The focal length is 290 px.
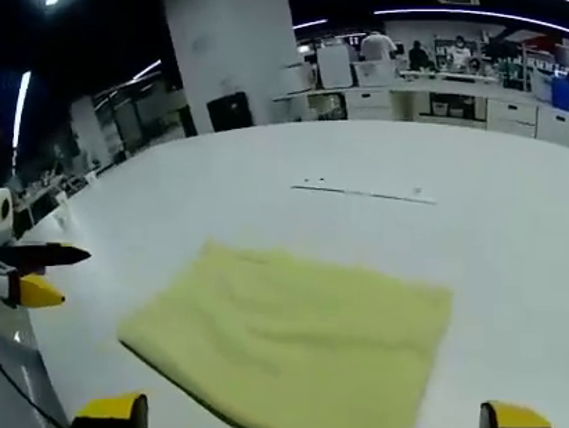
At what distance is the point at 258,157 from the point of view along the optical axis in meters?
0.89

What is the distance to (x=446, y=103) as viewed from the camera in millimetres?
4026

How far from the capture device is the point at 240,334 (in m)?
0.29

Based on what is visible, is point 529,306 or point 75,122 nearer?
point 529,306

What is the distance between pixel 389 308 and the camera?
27.6 centimetres

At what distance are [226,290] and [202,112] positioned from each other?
3179 millimetres

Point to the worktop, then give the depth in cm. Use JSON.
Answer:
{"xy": [543, 272], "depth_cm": 25.8}

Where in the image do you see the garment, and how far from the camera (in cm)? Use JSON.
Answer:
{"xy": [294, 348], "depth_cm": 26.3}

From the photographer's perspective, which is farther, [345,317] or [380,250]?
[380,250]

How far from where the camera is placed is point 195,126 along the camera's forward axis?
10.827 ft

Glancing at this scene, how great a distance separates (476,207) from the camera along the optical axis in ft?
1.36

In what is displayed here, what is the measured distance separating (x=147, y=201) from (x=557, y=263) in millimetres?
945

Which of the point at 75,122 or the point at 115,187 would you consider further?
the point at 75,122

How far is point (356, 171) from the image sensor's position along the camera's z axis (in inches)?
24.70

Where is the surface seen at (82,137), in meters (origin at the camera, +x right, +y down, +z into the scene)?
(-4.152, -1.766, 4.852)

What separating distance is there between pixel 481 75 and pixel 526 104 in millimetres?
3912

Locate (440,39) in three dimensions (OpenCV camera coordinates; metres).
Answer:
(2.969, -3.709, 4.518)

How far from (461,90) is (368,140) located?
1.73 meters

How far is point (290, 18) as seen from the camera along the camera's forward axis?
3.09 m
